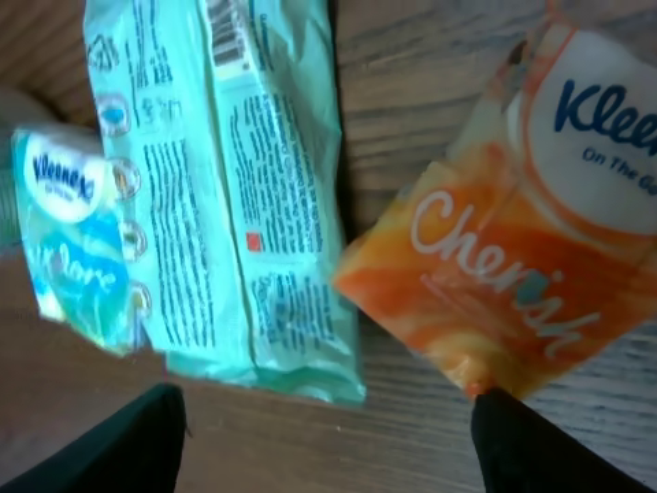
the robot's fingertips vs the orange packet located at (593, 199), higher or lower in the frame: Lower
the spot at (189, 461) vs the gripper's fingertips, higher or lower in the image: Lower
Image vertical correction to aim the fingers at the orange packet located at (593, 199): Up
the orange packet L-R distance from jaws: 47 mm right
